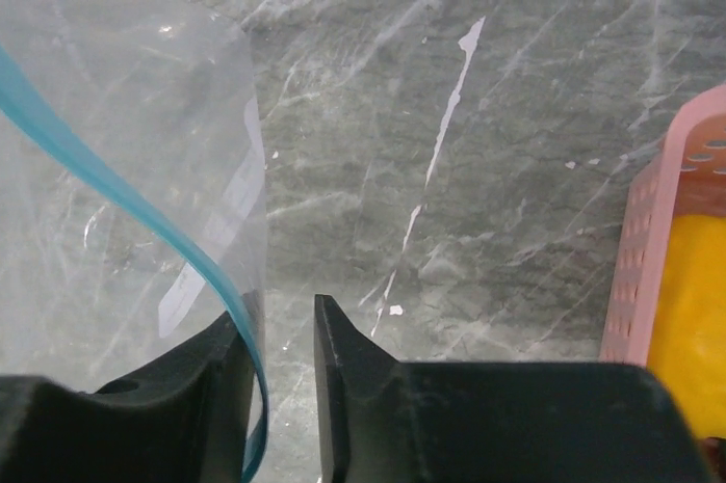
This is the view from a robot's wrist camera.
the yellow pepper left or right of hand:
right
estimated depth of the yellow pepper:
0.158 metres
